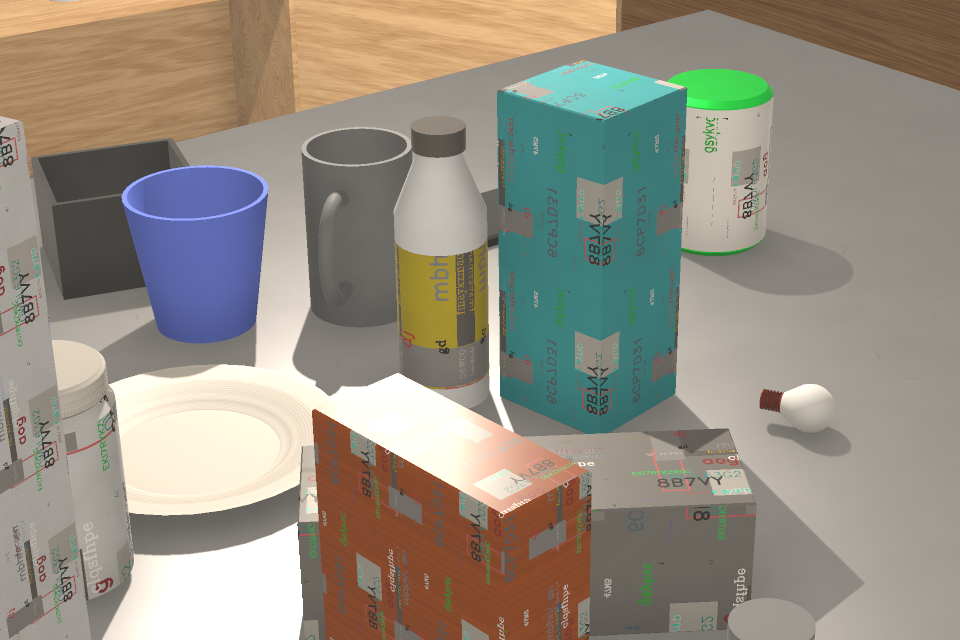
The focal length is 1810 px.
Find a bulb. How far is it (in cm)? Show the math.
Location: (802, 406)
Edge pixels: (760, 408), (834, 408)
Apparent size = 834 - 760 = 74 px
Physical size ≈ 4.2 cm
Depth = focal length · physical size / apparent size = 1810 · 4.2 / 74 = 102.7 cm
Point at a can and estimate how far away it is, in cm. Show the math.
Location: (725, 160)
Edge pixels: (719, 69), (734, 253)
Apparent size = √((734 - 719)² + (253 - 69)²) = 185 px
Physical size ≈ 12.4 cm
Depth = focal length · physical size / apparent size = 1810 · 12.4 / 185 = 121.3 cm
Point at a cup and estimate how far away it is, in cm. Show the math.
Location: (200, 253)
Edge pixels: (195, 166), (195, 342)
Apparent size = 342 - 166 = 176 px
Physical size ≈ 11.5 cm
Depth = focal length · physical size / apparent size = 1810 · 11.5 / 176 = 118.3 cm
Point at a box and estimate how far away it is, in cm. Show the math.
Location: (590, 242)
Edge pixels: (499, 246), (680, 246)
Apparent size = 680 - 499 = 181 px
Physical size ≈ 10.0 cm
Depth = focal length · physical size / apparent size = 1810 · 10.0 / 181 = 100.0 cm
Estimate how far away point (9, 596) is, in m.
0.692
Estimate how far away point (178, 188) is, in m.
1.141
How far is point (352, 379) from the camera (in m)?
1.070
